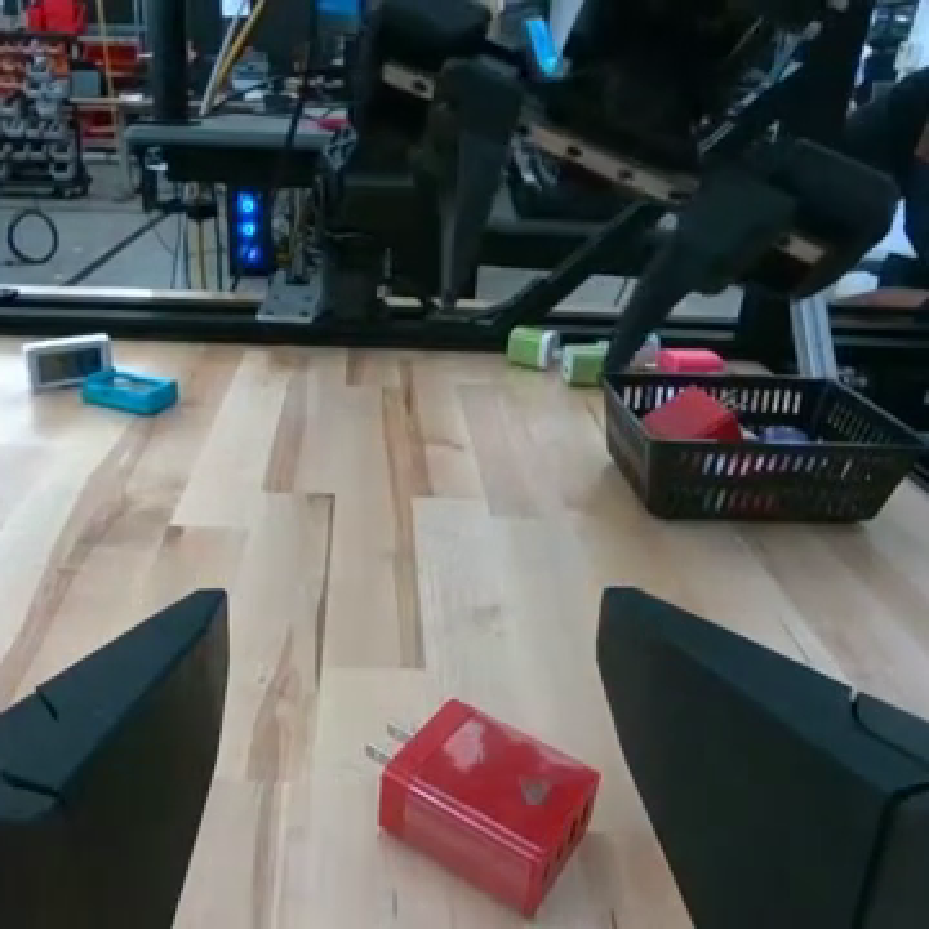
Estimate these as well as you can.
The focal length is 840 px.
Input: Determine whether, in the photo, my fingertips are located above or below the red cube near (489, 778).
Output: The fingertips appear above the red cube near (489, 778) in the photo.
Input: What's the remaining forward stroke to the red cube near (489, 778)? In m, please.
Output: I'd say 0.111 m.
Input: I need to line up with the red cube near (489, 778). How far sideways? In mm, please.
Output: It comes to 34 mm to the right.
